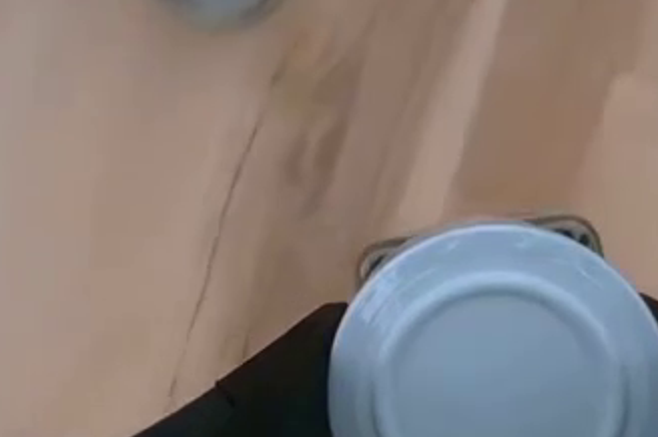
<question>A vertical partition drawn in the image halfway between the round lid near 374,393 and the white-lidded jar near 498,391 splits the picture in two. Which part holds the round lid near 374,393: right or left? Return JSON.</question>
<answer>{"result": "left"}</answer>
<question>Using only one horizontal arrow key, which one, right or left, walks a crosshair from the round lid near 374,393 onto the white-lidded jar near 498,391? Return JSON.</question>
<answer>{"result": "right"}</answer>
